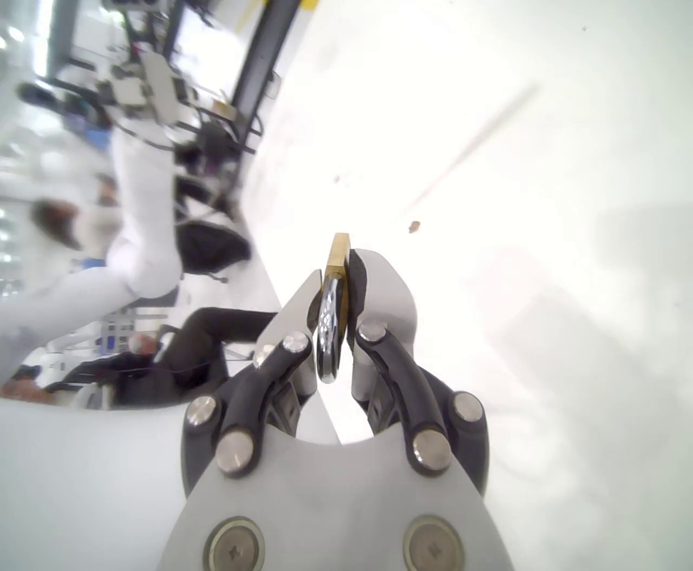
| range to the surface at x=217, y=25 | 2.926 m |
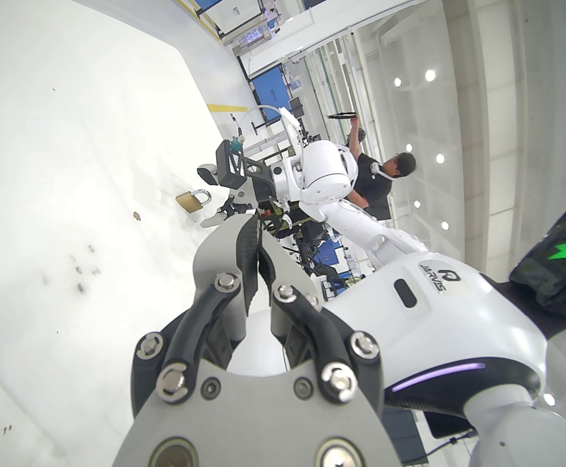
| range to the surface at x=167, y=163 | 0.413 m |
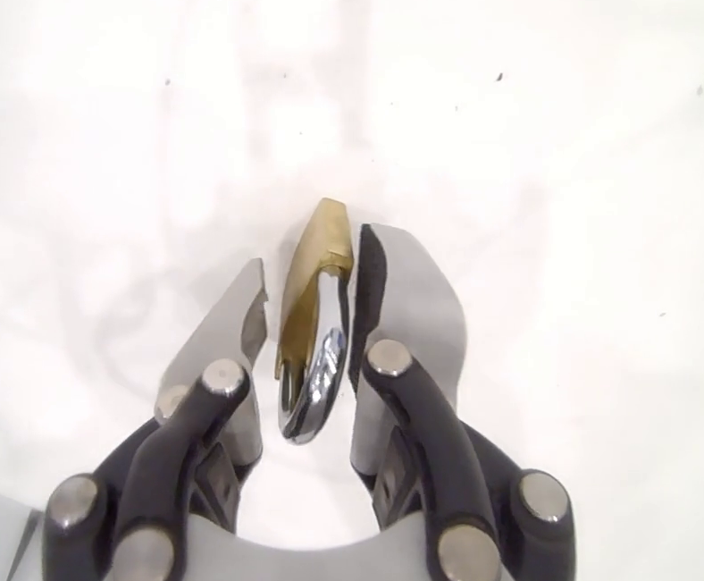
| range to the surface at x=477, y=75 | 0.112 m |
